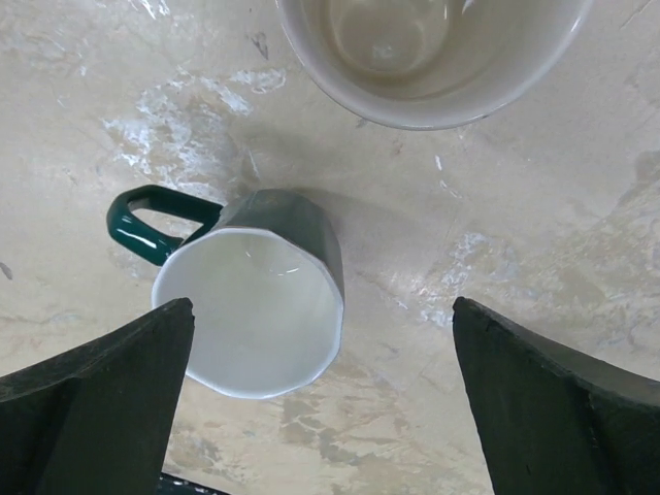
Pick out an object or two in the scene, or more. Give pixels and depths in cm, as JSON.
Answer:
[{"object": "beige mug", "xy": [427, 51], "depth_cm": 25.6}]

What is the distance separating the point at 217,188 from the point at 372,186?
10.0cm

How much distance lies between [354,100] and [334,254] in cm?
10.9

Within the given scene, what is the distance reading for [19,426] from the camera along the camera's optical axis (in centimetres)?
6.4

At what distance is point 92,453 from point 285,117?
0.222m

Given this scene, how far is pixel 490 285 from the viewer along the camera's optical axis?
0.307m

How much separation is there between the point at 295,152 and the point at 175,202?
0.298 ft

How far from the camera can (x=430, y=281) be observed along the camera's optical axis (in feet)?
1.006

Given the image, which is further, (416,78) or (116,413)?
(416,78)

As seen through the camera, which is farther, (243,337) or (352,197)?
(352,197)

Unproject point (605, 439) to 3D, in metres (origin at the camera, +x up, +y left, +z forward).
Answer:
(-0.030, -0.042, 0.068)

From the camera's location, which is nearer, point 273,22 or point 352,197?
point 273,22

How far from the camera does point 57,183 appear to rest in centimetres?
28.9

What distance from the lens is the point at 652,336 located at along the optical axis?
0.318 meters

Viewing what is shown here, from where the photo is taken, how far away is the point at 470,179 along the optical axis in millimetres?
282

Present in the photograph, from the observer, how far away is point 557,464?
8.2 cm

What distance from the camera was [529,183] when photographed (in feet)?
0.923

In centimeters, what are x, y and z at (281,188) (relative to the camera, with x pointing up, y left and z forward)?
(3.8, 3.2, 28.7)
